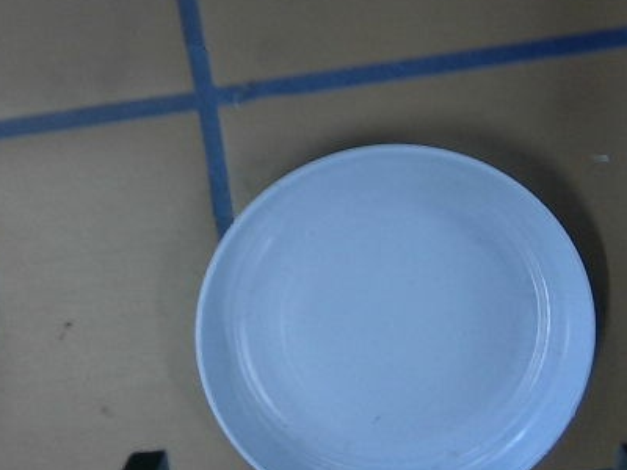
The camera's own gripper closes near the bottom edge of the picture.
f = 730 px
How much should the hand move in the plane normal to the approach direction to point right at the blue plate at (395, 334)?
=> 2.0 centimetres right; 3.8 centimetres down
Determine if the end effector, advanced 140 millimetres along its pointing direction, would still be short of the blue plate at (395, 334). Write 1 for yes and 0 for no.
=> 1
